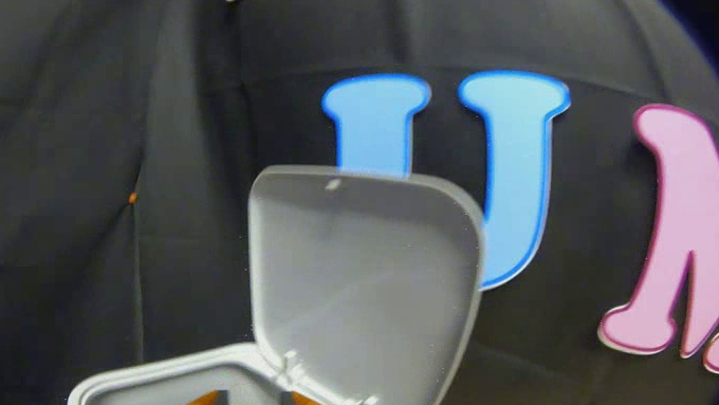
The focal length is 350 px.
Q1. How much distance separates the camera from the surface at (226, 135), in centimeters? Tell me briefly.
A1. Roughly 72.7 centimeters from the viewpoint.

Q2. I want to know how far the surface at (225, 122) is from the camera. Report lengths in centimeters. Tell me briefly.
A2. Its depth is about 72.3 centimeters.

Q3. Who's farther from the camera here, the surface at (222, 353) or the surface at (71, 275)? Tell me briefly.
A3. The surface at (71, 275), I'd say.

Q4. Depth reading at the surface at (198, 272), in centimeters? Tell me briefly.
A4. It's about 72.7 centimeters away.

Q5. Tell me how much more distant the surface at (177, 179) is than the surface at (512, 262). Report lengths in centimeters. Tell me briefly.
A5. Roughly 30.2 centimeters.

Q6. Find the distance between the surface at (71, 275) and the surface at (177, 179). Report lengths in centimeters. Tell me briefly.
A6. Straight line: 35.7 centimeters.

